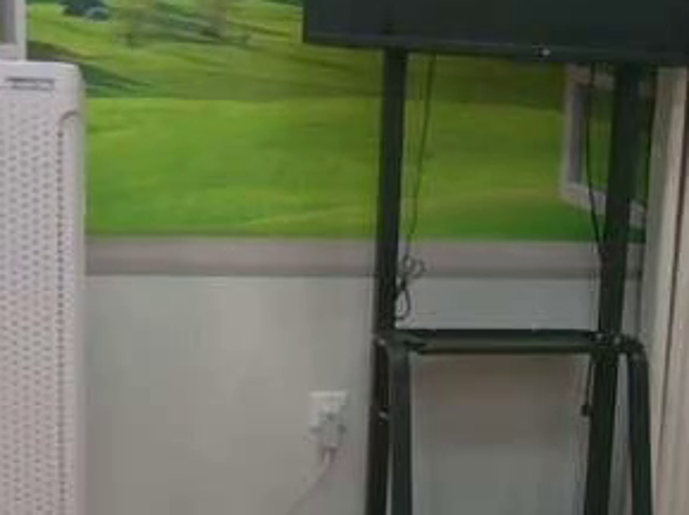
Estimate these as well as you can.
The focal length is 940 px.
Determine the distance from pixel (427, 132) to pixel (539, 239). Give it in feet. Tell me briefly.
About 1.2 ft.
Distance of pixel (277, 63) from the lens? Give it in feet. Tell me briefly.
Somewhere near 6.6 ft.
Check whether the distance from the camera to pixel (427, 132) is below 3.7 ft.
No.
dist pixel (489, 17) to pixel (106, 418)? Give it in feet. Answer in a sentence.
That's roughly 3.7 ft.
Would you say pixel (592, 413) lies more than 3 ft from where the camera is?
Yes.
